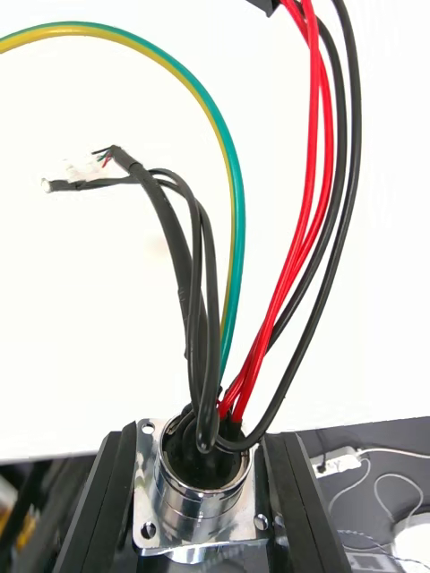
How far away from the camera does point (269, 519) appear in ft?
0.280

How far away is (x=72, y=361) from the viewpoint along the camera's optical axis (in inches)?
12.94

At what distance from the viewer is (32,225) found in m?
0.264

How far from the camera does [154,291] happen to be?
254 mm

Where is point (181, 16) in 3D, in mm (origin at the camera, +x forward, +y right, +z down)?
(168, -15, -131)

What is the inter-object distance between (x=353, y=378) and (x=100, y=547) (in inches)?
7.88

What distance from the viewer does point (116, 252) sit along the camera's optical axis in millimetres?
250

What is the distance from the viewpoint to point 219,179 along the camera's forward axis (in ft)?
0.655

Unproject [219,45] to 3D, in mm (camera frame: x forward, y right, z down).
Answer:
(169, 3, -117)

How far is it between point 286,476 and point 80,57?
0.225 meters

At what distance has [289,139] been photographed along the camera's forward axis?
0.178m

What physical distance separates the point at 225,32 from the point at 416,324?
7.25 inches

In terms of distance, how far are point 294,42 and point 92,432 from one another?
0.386m

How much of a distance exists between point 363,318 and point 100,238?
0.595ft

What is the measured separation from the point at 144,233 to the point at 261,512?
0.182 meters

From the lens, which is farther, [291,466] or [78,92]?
[78,92]

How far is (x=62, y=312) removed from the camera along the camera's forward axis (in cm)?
30.0

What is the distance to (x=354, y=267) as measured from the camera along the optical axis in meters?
0.197

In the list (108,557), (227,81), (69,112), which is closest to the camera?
(108,557)

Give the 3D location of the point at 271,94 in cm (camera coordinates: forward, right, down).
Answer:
(17.1, 2.9, -9.4)

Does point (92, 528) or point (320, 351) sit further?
point (320, 351)

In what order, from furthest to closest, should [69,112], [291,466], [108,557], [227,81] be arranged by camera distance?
[69,112] > [227,81] > [291,466] > [108,557]

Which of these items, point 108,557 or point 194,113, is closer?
point 108,557
